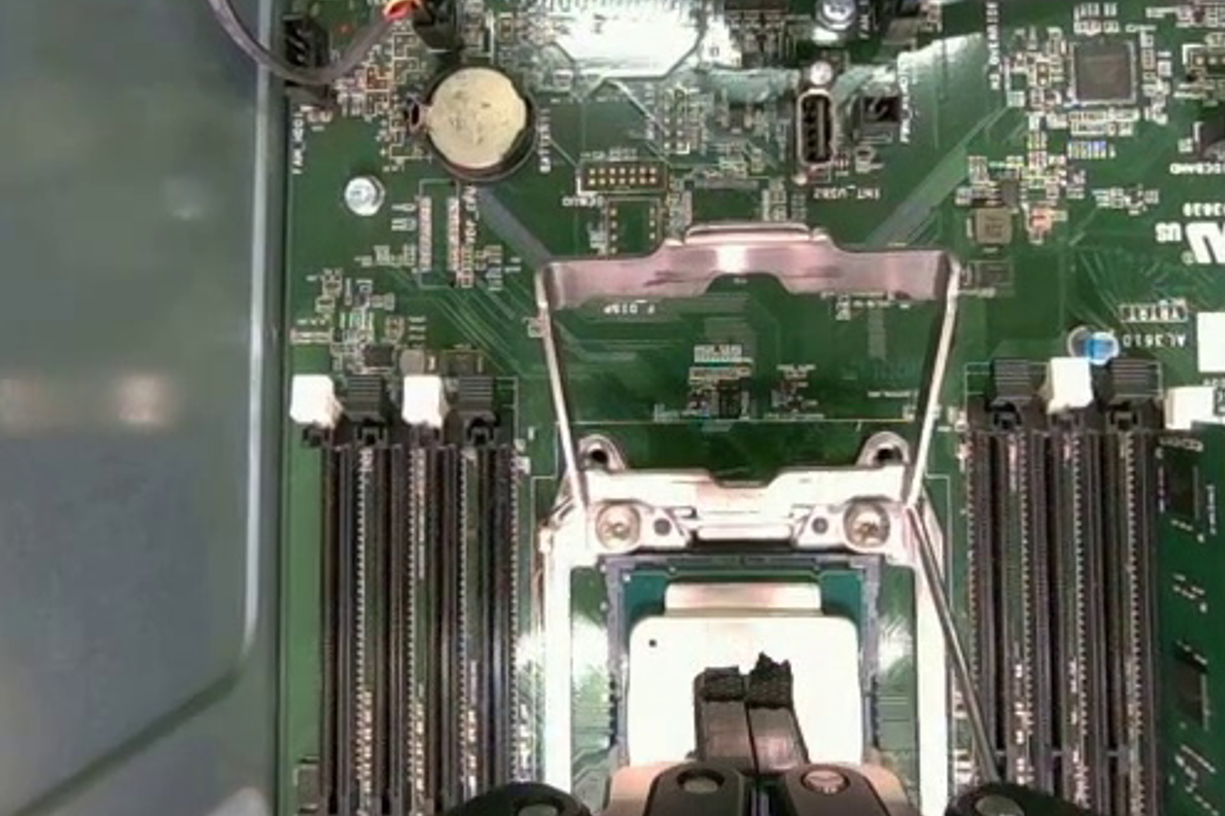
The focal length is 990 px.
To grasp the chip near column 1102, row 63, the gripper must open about 1.2 cm.
